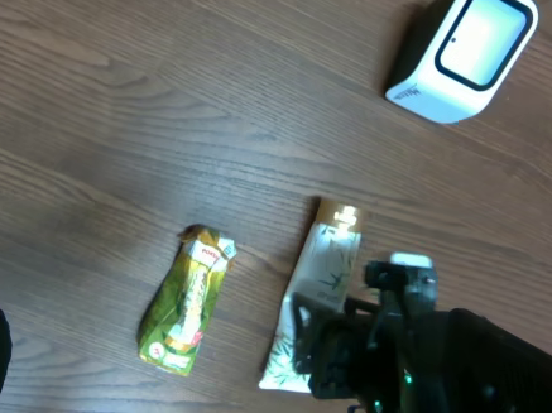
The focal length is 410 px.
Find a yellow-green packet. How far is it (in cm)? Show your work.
Location: (181, 310)
Opposite edges: (159, 366), (211, 229)
Span in the image = √((211 − 159)² + (366 − 229)²) = 147 px
Physical span ≈ 13.6 cm
Distance from the camera = focal length × physical span / span in the image = 410 × 13.6 / 147 = 37.9 cm
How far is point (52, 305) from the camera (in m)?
0.400
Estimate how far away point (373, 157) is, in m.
0.459
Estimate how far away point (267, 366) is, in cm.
44.0
